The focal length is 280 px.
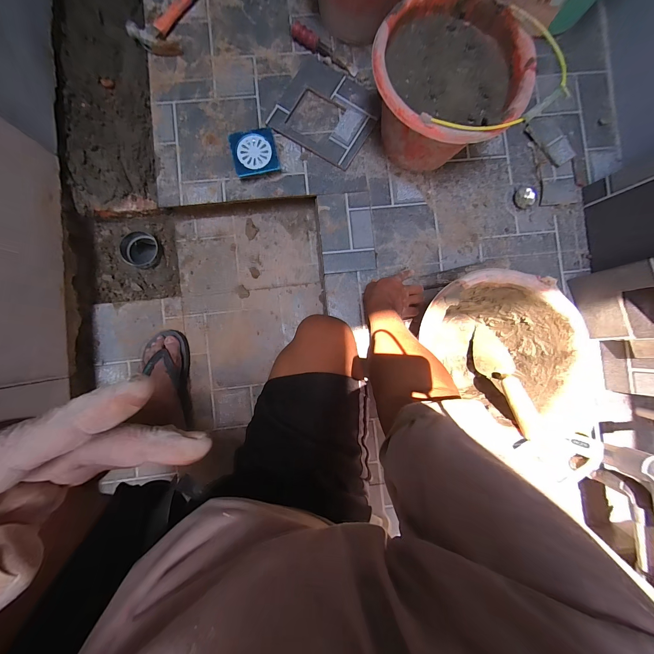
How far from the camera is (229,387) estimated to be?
731mm

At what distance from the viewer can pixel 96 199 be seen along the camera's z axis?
68.8 centimetres

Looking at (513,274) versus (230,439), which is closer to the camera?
(513,274)

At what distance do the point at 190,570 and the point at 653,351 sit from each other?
34.45 inches

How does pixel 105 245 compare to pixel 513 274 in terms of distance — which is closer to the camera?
pixel 513 274

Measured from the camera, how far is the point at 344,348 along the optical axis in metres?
0.512

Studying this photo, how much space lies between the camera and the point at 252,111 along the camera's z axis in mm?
688

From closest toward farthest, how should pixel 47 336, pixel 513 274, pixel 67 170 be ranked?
pixel 513 274
pixel 47 336
pixel 67 170

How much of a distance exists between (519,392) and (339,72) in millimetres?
829

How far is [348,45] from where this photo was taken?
70.6cm

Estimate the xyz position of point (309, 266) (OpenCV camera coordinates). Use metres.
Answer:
(-0.047, -0.163, 0.751)

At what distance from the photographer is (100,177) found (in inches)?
26.95

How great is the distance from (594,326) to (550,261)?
18.2cm

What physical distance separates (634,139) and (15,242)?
55.63 inches

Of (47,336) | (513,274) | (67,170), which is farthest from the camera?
(67,170)

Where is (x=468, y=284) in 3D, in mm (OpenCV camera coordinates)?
(246, -75, 488)

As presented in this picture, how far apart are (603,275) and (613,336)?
0.144 meters

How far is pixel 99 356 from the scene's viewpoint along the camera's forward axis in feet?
2.348

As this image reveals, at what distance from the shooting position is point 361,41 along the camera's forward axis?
70.1 centimetres

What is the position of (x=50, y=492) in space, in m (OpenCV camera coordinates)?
(-0.148, 0.089, 0.150)

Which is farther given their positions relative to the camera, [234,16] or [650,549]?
[234,16]

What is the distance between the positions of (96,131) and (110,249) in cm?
28.1

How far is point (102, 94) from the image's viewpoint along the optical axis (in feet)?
2.313
